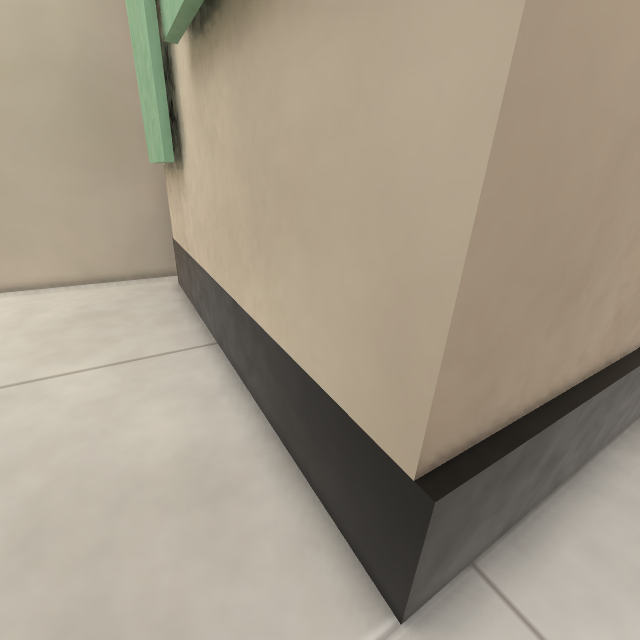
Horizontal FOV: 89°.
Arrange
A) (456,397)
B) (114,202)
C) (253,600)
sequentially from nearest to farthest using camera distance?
1. (456,397)
2. (253,600)
3. (114,202)

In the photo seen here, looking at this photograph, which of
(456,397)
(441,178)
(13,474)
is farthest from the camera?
(13,474)

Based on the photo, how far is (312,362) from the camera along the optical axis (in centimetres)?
34.9

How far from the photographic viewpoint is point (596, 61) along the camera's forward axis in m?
0.169

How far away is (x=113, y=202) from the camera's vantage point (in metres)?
1.037

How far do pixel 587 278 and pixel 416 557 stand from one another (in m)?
0.268

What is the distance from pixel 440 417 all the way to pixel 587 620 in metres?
0.277

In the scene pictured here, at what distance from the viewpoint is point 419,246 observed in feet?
0.648

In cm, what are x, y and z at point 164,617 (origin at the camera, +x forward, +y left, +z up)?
(28.5, 13.8, -26.4)

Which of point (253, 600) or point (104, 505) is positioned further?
point (104, 505)

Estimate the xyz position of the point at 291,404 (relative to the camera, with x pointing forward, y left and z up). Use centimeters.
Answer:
(42.2, 3.7, -11.1)

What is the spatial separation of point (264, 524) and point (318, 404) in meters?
0.153

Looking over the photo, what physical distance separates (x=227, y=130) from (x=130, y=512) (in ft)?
1.643

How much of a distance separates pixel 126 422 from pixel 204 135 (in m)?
0.489

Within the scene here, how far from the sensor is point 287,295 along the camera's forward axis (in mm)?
374

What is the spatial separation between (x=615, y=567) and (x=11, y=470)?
71.8 centimetres

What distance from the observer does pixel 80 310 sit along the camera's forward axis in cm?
88.2

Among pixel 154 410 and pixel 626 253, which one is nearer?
pixel 626 253

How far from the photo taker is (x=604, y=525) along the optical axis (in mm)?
384

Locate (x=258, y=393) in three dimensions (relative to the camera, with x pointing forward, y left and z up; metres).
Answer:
(0.540, 0.103, -0.123)

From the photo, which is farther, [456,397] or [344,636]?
[344,636]

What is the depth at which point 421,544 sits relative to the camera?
24.5 centimetres

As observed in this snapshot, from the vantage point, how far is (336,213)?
0.265 metres
